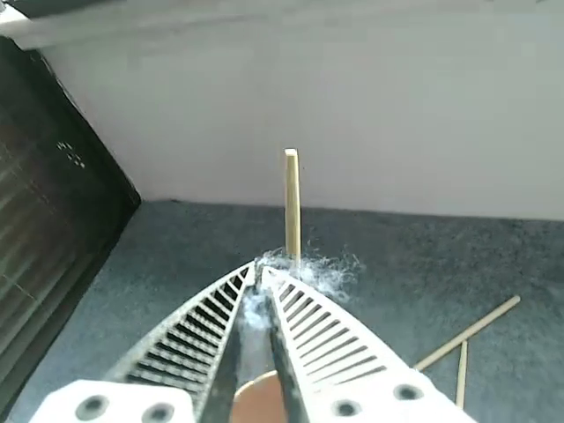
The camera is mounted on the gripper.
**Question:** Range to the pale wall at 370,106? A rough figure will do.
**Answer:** 39 centimeters

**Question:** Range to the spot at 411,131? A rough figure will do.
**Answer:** 40 centimeters

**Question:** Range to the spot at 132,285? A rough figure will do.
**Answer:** 48 centimeters

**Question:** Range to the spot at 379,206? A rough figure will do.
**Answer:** 47 centimeters

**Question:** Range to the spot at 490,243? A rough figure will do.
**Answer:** 42 centimeters

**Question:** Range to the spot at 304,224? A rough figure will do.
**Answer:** 48 centimeters

